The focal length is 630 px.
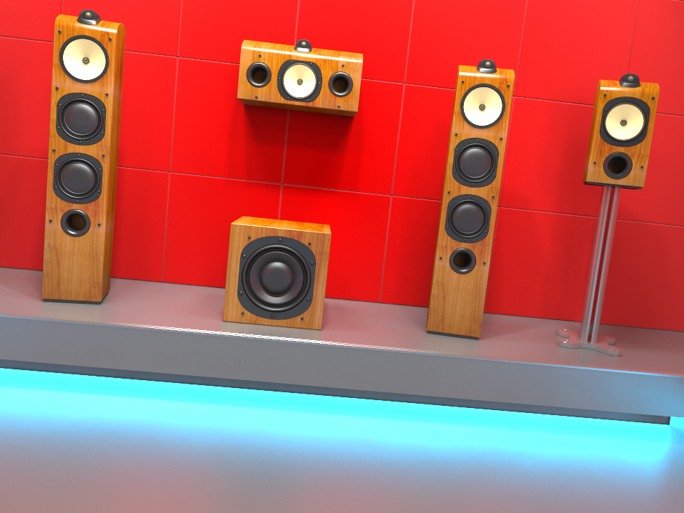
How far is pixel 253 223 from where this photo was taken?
2.33 m

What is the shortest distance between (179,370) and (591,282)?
1.58 metres

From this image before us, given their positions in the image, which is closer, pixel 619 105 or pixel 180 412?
pixel 180 412

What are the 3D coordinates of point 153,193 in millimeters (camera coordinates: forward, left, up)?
(2836, 841, 282)

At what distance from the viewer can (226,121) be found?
2.81 meters

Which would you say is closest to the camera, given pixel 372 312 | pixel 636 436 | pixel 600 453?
pixel 600 453

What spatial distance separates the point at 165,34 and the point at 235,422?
5.60 feet

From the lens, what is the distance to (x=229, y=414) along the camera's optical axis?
210cm

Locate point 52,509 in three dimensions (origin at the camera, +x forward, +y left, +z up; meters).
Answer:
(1.45, 0.66, -0.58)

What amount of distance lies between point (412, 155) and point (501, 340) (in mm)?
929

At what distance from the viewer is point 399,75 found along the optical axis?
2.81 metres

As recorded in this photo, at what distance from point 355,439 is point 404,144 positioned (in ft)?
4.56

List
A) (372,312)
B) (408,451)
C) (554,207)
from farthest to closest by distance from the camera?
(554,207), (372,312), (408,451)

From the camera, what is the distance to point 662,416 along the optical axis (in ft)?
8.00

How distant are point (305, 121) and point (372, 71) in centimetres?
37

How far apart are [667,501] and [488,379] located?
63cm

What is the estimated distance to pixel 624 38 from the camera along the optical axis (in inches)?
111

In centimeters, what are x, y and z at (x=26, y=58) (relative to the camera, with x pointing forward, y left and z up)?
(274, 136, 85)

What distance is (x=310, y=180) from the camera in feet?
9.36

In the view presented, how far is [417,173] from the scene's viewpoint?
2.87 m

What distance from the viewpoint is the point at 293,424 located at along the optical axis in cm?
207

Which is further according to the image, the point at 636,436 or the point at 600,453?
the point at 636,436

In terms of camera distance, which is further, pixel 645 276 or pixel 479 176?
pixel 645 276
